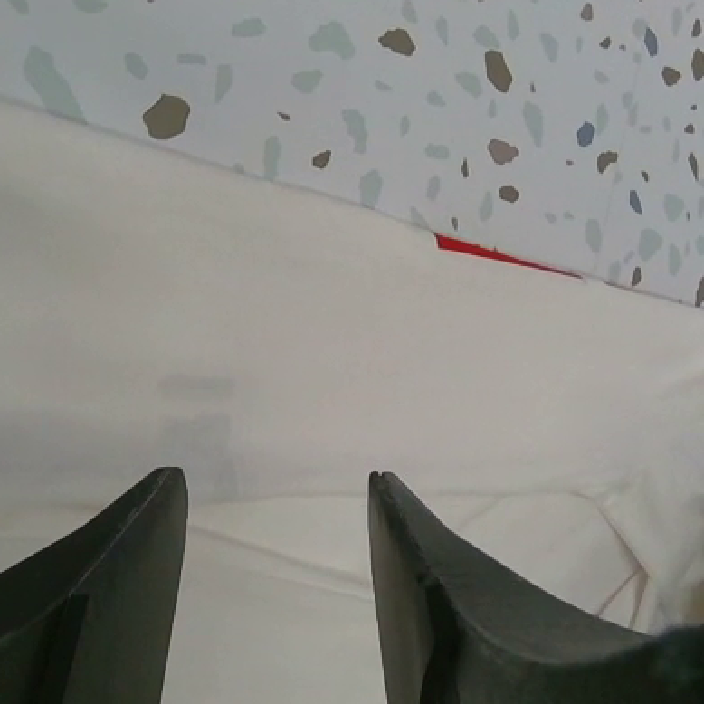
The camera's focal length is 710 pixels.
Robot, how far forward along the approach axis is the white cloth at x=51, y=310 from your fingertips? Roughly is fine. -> About 0.09 metres, forward only.
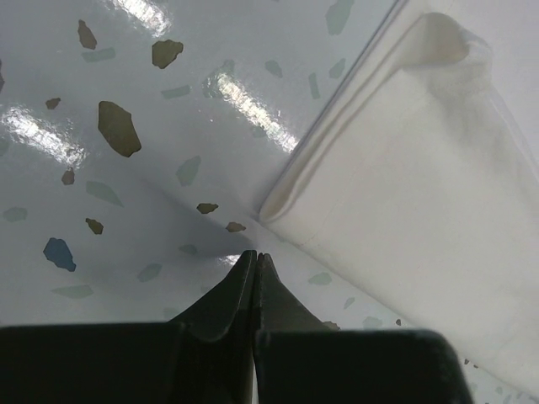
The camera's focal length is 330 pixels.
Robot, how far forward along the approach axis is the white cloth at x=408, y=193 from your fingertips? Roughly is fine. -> About 0.04 metres, forward only.
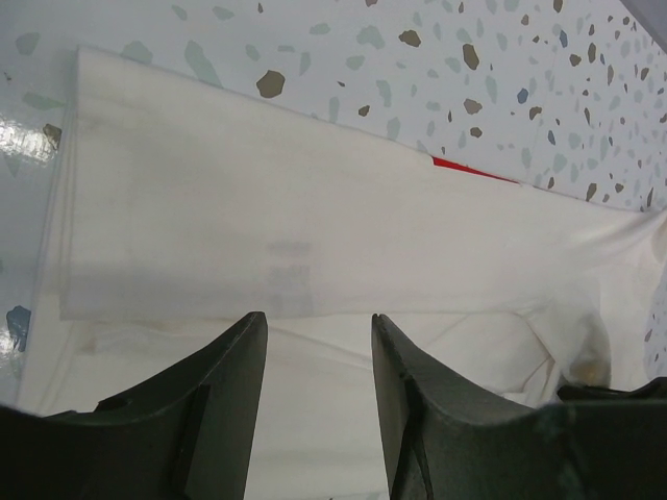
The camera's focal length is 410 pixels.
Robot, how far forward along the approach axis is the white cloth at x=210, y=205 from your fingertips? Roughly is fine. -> About 0.09 metres, forward only.
